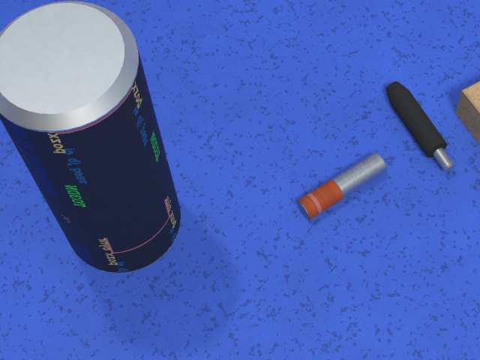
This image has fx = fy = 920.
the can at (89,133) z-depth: 30.4 centimetres
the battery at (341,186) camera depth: 41.7 centimetres
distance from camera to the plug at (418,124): 42.9 centimetres
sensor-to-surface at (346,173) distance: 42.0 centimetres
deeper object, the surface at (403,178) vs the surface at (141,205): The surface at (403,178)
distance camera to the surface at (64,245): 42.3 centimetres
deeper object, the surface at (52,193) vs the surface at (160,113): The surface at (160,113)
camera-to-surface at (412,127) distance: 43.1 centimetres
